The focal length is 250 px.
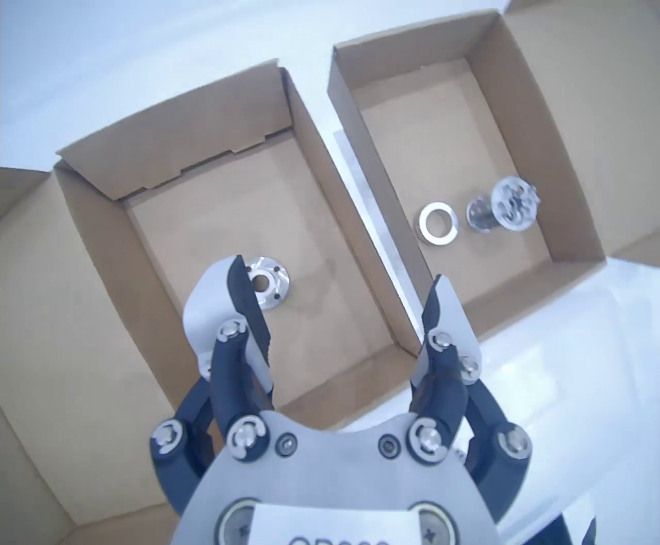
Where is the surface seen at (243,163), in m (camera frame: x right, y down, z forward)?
(-0.088, -0.121, 0.265)

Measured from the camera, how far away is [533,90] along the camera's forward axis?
253mm

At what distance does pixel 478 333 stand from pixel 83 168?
15.44 inches

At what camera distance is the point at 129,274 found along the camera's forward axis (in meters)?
0.216

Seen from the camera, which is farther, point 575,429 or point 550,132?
point 575,429

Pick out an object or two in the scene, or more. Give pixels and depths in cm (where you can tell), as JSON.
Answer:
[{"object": "flat ring", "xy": [437, 222]}, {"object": "flanged hub", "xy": [502, 205], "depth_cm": 25.6}, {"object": "flanged disc", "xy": [268, 282], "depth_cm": 27.1}]

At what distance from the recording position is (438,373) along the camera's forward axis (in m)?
0.078

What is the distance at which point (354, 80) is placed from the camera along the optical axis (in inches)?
10.71

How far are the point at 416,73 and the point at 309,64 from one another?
136 mm

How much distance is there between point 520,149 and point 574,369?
0.316 m

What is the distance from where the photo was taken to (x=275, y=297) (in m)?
0.271

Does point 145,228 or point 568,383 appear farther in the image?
point 568,383

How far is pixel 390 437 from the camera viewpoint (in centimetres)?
6.4

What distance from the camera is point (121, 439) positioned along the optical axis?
0.672 ft

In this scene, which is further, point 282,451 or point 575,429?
point 575,429

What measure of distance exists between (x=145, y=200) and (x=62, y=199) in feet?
0.235

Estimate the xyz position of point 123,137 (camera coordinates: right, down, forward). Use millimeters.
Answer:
(-165, -113, 192)

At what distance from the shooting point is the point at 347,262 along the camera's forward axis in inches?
11.07
